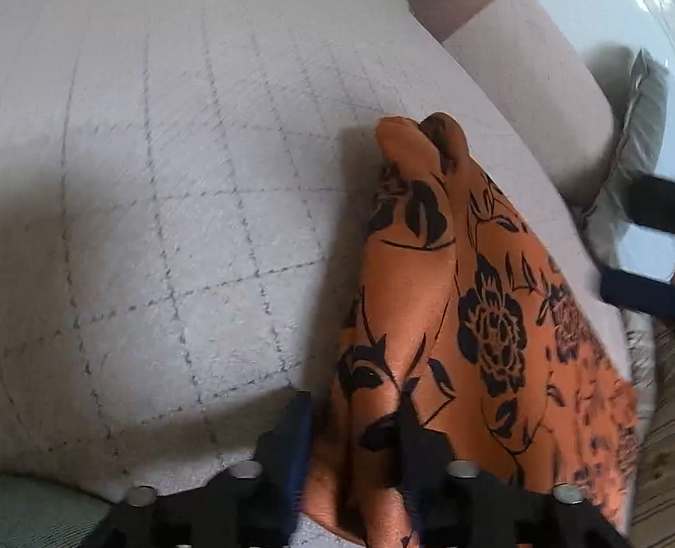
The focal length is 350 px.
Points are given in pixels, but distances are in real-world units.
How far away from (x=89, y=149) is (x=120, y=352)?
0.248 feet

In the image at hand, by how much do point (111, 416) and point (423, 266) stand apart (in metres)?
0.116

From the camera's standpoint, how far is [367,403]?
0.348ft

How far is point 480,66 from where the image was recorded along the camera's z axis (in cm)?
45.5

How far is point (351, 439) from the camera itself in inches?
4.10

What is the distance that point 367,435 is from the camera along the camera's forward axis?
102 mm

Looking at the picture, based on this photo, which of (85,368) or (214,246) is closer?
(85,368)

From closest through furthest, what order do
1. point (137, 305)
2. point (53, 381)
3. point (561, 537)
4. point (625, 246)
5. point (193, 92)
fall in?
point (561, 537), point (53, 381), point (137, 305), point (193, 92), point (625, 246)

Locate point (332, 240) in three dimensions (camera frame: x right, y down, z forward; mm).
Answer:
(-2, -15, 155)

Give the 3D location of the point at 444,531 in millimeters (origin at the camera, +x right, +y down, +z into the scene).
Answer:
(22, 53, 57)

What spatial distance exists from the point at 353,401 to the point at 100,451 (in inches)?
3.22

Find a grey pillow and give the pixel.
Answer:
[641,110]

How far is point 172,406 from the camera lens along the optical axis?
9.4 cm

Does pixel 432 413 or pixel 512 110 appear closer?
pixel 432 413

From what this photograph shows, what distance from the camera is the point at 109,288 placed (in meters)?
0.094

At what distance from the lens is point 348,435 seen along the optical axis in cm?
10.6

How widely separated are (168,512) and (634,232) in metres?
0.702

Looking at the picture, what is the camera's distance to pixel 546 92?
1.472 ft
